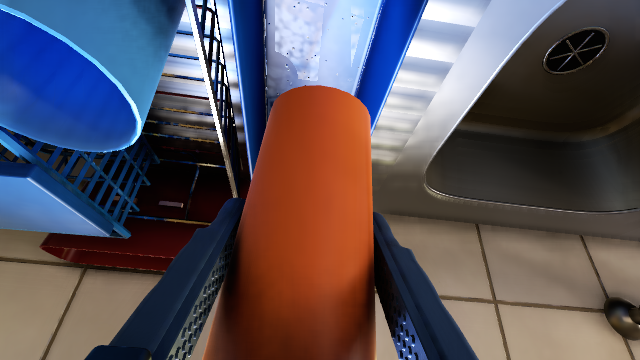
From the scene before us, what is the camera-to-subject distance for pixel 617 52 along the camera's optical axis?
424mm

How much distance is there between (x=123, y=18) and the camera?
0.139 m

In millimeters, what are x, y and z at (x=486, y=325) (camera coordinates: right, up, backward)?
(256, -223, -460)

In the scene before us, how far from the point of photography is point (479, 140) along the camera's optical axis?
54.4 centimetres

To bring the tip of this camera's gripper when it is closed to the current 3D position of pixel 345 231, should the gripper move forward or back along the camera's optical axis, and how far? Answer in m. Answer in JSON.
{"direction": "back", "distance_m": 0.052}

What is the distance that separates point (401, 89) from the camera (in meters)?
0.300

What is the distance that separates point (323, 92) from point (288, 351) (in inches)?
4.23

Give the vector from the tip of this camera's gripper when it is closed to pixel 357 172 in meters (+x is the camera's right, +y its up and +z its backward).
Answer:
(0.024, 0.025, 0.036)

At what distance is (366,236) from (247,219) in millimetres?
49

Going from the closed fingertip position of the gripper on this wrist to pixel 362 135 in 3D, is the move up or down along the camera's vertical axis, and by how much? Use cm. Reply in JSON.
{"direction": "up", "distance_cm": 4.3}

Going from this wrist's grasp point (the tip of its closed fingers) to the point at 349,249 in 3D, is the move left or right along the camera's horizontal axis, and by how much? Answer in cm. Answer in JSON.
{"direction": "right", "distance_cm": 1.9}

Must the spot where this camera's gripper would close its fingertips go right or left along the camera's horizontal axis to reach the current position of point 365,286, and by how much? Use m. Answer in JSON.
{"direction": "right", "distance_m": 0.025}

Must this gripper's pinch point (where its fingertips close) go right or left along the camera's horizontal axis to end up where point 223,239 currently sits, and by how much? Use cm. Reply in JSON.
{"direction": "left", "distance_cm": 3.0}

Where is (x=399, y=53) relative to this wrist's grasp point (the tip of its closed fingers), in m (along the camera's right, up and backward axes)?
(0.055, 0.096, -0.010)

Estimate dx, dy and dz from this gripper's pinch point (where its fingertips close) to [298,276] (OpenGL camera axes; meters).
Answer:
(0.001, -0.011, 0.064)

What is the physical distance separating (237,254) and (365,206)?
5.6cm

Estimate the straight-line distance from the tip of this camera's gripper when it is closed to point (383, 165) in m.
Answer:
0.266

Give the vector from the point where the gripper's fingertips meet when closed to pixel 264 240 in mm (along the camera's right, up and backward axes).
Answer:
(-13, -1, 56)

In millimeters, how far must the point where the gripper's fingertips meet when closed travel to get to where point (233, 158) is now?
183

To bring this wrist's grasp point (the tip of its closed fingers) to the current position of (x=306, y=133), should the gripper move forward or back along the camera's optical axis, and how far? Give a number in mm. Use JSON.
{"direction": "back", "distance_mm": 36}
